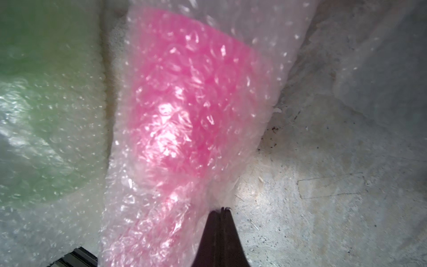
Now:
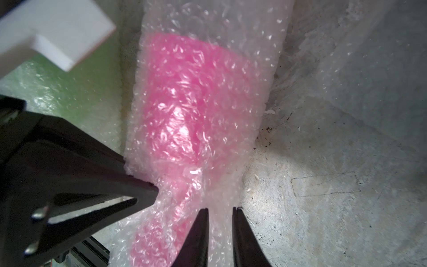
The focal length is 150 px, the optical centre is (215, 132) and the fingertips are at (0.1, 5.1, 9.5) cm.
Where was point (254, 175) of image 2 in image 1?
[258, 177]
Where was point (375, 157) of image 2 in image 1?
[383, 158]
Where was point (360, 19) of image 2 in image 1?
[378, 9]
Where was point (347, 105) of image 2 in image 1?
[358, 104]
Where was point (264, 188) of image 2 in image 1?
[269, 190]
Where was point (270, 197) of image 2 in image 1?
[275, 200]
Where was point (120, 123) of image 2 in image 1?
[106, 123]
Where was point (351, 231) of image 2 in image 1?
[356, 231]
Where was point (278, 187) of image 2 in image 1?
[284, 190]
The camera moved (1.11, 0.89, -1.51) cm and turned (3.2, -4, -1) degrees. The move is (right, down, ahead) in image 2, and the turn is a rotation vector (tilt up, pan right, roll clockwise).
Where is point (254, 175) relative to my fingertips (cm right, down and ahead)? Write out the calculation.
Same point in image 1: (258, 177)
Lens distortion: small
Without the rotation = (258, 177) rotated by (-3.2, 4, 1) degrees = (270, 188)
Disparity in x = 270 − 254 = 16 px
Pixels from centre = 270 − 215 = 55 px
Depth = (focal length × move right − pixels from centre × move ahead) ÷ disparity = (150 × 1.11 − 55 × (-1.51)) ÷ 16 = (166.5 − (-83.05)) ÷ 16 = 249.55 ÷ 16 = 15.6 cm
Right of the camera ≈ 4.1 cm
Down from the camera ≈ 4.2 cm
From the fingertips = (right, down, depth) − fingertips = (4.1, 4.2, 15.6) − (0.1, 5.1, 9.5) = (4.0, -0.9, 6.1) cm
If I closed now, would that point be between the fingertips? no
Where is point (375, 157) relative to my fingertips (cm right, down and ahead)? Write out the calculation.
Same point in image 1: (383, 158)
Lens distortion: small
Without the rotation = (383, 158) rotated by (-3.2, 4, 1) degrees = (410, 173)
Disparity in x = 410 − 375 = 35 px
Pixels from centre = 410 − 215 = 195 px
Depth = (focal length × move right − pixels from centre × move ahead) ÷ disparity = (150 × 1.11 − 195 × (-1.51)) ÷ 35 = (166.5 − (-294.45)) ÷ 35 = 460.95 ÷ 35 = 13.2 cm
Right of the camera = (x − centre x) × depth ÷ focal length = (375 − 215) × 13.2 ÷ 150 = 14.1 cm
Down from the camera = (y − centre y) × depth ÷ focal length = (157 − 132) × 13.2 ÷ 150 = 2.2 cm
From the fingertips = (right, down, depth) − fingertips = (14.1, 2.2, 13.2) − (0.1, 5.1, 9.5) = (14.0, -2.9, 3.7) cm
If I closed now, would that point be between the fingertips? no
